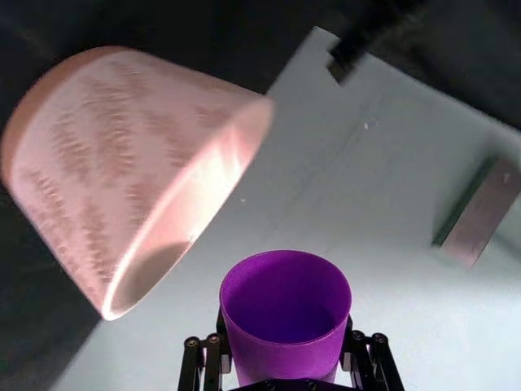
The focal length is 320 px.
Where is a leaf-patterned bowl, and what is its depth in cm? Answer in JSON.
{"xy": [127, 146], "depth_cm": 11.1}
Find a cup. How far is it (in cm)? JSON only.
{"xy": [286, 297], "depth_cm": 15.9}
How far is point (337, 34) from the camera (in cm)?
70.9
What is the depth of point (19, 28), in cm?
10.9
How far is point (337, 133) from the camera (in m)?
0.785
